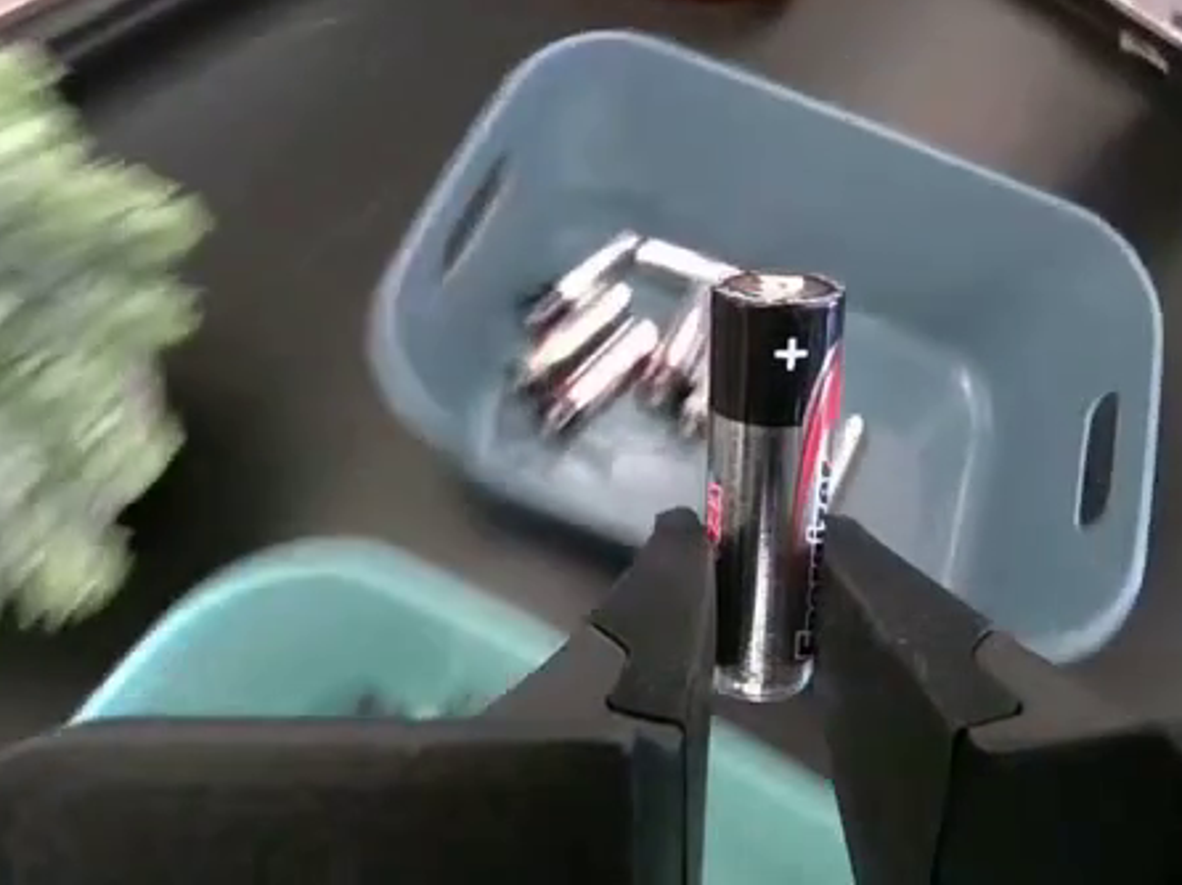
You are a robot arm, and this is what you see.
### How long is the dark battery at [777, 311], as best you can tell?
1.9 inches

### How broad is the dark battery at [777, 311]?
0.5 inches

### quick check: the teal tray at [332, 621] or the silver battery at [589, 276] closer to cam?
the teal tray

